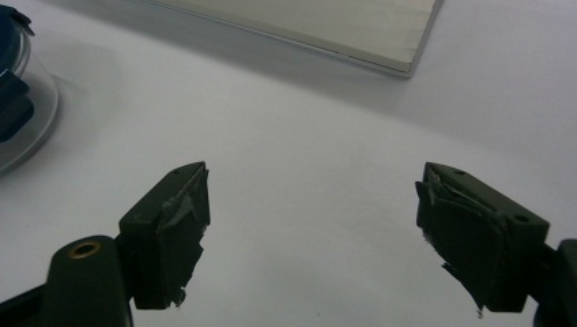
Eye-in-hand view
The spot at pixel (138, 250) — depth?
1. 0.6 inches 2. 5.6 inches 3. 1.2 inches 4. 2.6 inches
4
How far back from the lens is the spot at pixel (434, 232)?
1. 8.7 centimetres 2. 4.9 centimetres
1
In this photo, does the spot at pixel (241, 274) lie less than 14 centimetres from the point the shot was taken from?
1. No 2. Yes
1
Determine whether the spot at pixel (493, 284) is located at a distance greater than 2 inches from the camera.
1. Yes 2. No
1
